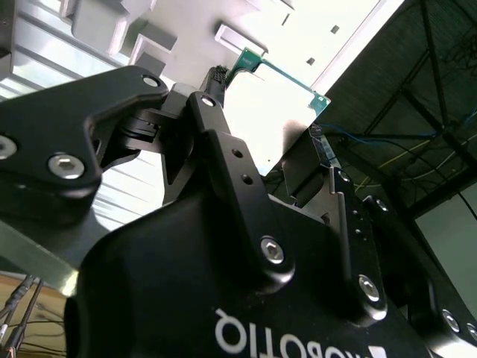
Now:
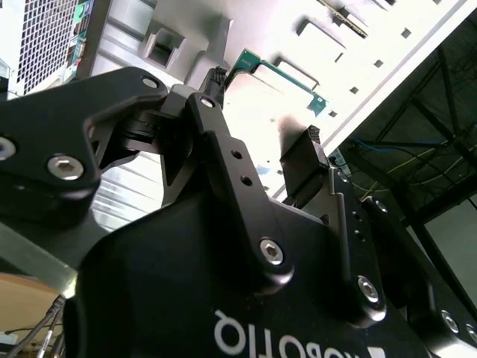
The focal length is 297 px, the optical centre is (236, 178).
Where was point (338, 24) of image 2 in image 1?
out of view
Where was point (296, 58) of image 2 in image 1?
[239, 20]
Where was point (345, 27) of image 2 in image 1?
out of view
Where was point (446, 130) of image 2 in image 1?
[435, 121]
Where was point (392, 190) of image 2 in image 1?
[383, 185]
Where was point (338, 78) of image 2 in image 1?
[292, 46]
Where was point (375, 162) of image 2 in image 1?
[365, 157]
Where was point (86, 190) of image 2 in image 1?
on the gripper
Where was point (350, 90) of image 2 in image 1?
[307, 60]
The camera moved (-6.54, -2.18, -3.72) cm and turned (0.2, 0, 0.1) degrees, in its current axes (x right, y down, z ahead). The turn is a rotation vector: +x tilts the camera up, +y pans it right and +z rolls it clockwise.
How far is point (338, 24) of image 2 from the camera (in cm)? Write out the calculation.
Same point in image 1: out of view, so can't triangulate
Depth by eye ≈ 29.8 cm
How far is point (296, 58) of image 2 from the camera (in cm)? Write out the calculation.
Same point in image 1: (239, 20)
Lens distortion: small
With the camera's turn undone = (239, 20) rotated by (-0.2, 0, -0.1) degrees = (239, 21)
Disparity in x = 239 - 296 = -57 px
Pixels from centre = 239 - 236 = 3 px
Depth = (focal length * move right - pixels from centre * move ahead) / disparity = (297 * (-6.54) - 3 * (-3.72)) / (-57) = (-1942.38 - (-11.16)) / (-57) = -1931.22 / (-57) = 33.9 cm
